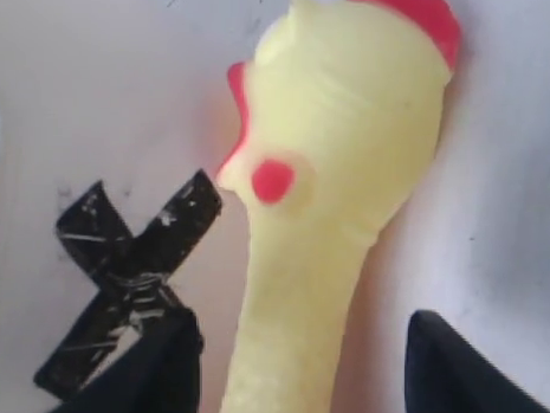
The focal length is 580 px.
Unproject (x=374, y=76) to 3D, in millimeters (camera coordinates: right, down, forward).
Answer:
(22, -29, 127)

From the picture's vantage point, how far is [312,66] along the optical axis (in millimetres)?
130

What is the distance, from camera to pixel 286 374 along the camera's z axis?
0.13m

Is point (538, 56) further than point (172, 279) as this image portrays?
No

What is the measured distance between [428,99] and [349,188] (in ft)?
0.09

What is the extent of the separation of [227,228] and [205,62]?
1.80 inches

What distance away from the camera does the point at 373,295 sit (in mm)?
157

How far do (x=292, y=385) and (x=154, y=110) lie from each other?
72mm

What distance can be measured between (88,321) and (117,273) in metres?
0.01

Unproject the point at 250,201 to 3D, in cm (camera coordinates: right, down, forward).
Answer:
(-0.6, -0.1, 13.9)

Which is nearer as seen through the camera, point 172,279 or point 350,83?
point 350,83

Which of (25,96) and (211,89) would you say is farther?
(211,89)

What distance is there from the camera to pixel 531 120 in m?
0.13

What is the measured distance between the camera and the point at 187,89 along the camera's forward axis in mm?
150

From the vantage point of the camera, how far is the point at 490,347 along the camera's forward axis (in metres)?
0.13

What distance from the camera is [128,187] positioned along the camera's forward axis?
0.455 feet

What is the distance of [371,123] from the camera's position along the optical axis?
0.13 m

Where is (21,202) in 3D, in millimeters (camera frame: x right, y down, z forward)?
(-52, -1, 122)

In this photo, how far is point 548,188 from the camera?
0.407 feet

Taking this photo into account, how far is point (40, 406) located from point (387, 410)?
82mm

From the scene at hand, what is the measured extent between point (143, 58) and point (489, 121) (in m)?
0.08
